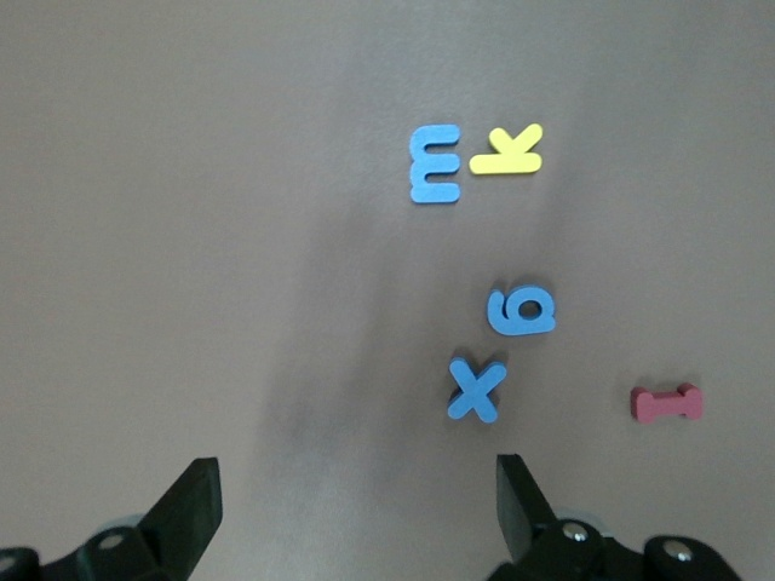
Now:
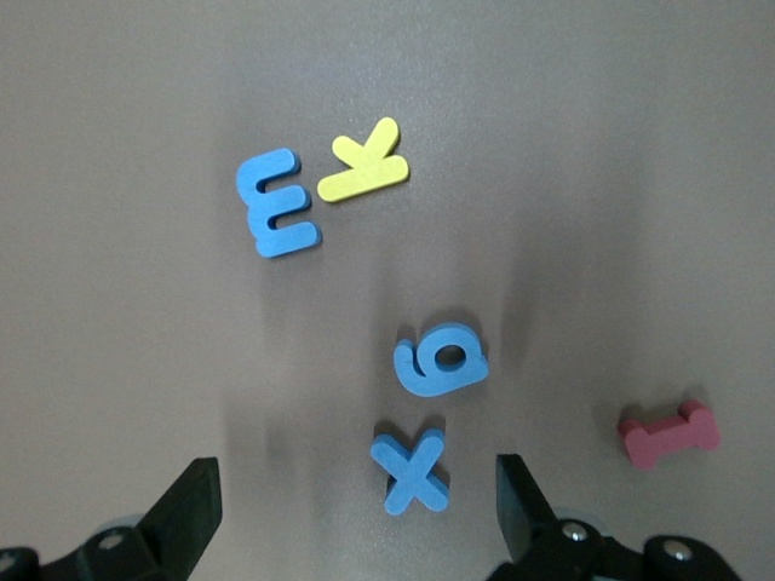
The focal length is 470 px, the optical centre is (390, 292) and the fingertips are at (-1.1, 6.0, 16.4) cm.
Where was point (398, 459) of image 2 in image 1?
[469, 376]
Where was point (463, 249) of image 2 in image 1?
[559, 231]
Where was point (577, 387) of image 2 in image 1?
[611, 353]
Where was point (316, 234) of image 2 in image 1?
[459, 194]
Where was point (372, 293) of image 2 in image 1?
[483, 249]
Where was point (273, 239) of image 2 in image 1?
[425, 189]
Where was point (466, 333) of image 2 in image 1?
[547, 294]
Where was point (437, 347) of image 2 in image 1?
[523, 300]
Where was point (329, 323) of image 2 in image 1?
[445, 264]
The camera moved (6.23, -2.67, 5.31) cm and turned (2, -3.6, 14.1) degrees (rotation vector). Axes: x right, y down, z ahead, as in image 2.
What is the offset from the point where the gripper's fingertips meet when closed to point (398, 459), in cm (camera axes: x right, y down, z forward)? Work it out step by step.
Same point in image 1: (469, 376)
Lens distortion: small
Without the rotation = (469, 376) rotated by (-2, 3.6, -14.1) degrees = (521, 368)
Parallax in x = 521 - 398 = 123 px
Pixels from centre = 521 - 390 = 131 px
Depth = (focal length × move right - pixels from centre × move ahead) / parallax = (470 × 6.23 - 131 × 5.31) / 123 = (2928.1 - 695.61) / 123 = 2232.49 / 123 = 18.2 cm
Right of the camera = (x - centre x) × depth / focal length = (398 - 390) × 18.2 / 470 = 0.3 cm
Down from the camera = (y - centre y) × depth / focal length = (459 - 292) × 18.2 / 470 = 6.5 cm
Offset = (right, down, depth) - fingertips = (0.3, 6.5, 18.2) - (-1.1, 6.0, 16.4) = (1.4, 0.5, 1.8) cm
Is that point where the fingertips would close? no
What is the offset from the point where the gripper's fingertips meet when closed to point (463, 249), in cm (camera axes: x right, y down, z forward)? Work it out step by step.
Same point in image 1: (559, 231)
Lens distortion: small
Without the rotation = (559, 231) rotated by (-2, 3.6, -14.1) degrees = (573, 203)
Parallax in x = 573 - 463 = 110 px
Pixels from centre = 573 - 390 = 183 px
Depth = (focal length × move right - pixels from centre × move ahead) / parallax = (470 × 6.23 - 183 × 5.31) / 110 = (2928.1 - 971.73) / 110 = 1956.37 / 110 = 17.8 cm
Right of the camera = (x - centre x) × depth / focal length = (463 - 390) × 17.8 / 470 = 2.8 cm
Down from the camera = (y - centre y) × depth / focal length = (249 - 292) × 17.8 / 470 = -1.6 cm
Offset = (right, down, depth) - fingertips = (2.8, -1.6, 17.8) - (-1.1, 6.0, 16.4) = (3.9, -7.6, 1.4) cm
Is that point where the fingertips would close? no
